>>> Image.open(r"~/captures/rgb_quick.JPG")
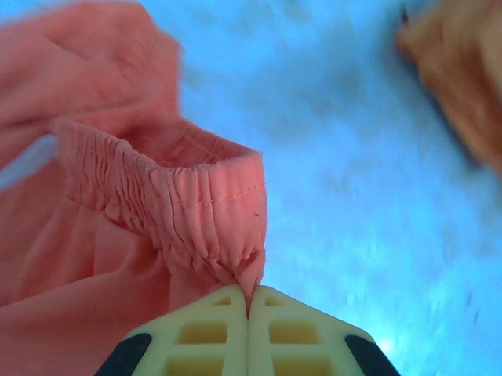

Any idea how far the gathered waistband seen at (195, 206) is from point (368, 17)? Around 39.9 centimeters, point to point.
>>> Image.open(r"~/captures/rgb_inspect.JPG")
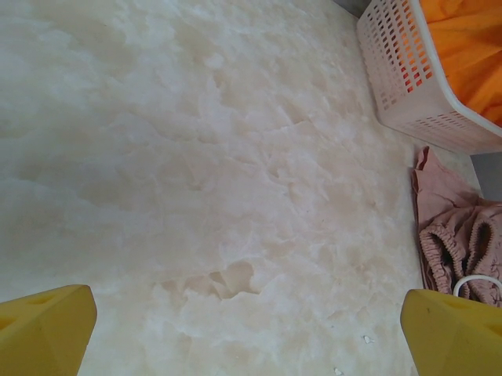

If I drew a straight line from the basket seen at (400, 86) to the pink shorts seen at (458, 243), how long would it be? I get 22.2 centimeters.
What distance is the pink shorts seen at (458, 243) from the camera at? Close to 40.5 centimeters.
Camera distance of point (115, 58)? I'd say 23.8 centimeters.
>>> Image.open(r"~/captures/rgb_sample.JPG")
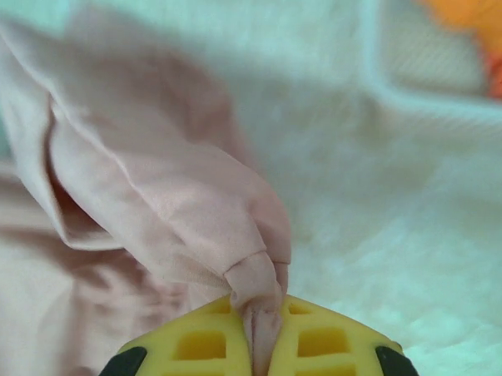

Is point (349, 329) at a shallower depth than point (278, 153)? yes
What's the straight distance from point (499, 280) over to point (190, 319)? ~31.4 centimeters
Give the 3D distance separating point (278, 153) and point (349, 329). Roughly 28.2 centimeters in a straight line.
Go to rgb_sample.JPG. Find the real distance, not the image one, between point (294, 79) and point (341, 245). 19.3 centimeters
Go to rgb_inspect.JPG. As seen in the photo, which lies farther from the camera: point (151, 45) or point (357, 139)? The more distant is point (357, 139).
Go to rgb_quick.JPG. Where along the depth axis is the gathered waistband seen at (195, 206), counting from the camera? Approximately 10.0 centimeters.
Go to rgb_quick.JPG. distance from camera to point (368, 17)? About 38.4 centimeters from the camera.
